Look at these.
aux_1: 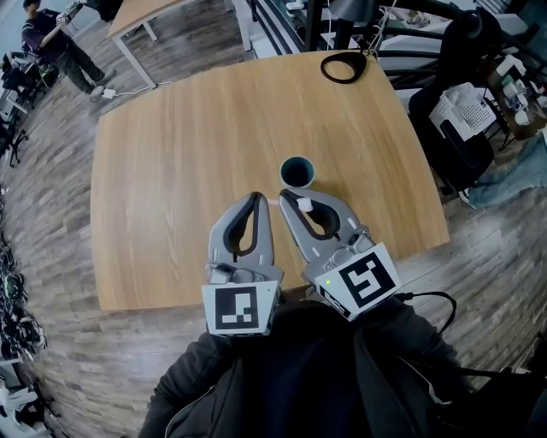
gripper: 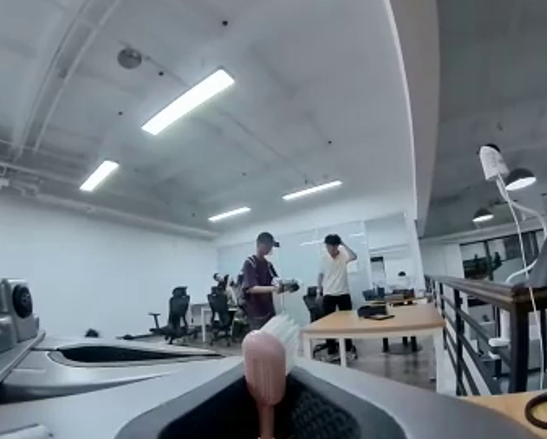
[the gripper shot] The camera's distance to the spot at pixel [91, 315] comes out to 13ft.
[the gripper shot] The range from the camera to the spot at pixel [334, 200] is 18ft.
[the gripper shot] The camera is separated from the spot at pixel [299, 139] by 14ft.
